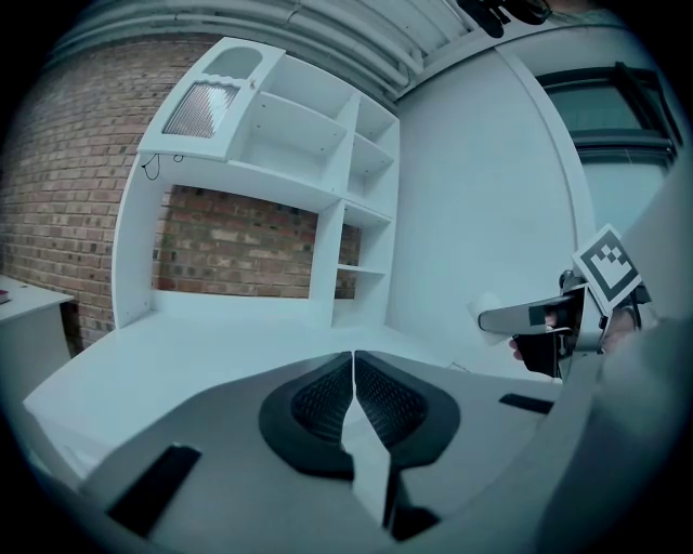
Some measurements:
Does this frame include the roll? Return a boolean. true
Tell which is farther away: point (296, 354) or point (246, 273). point (246, 273)
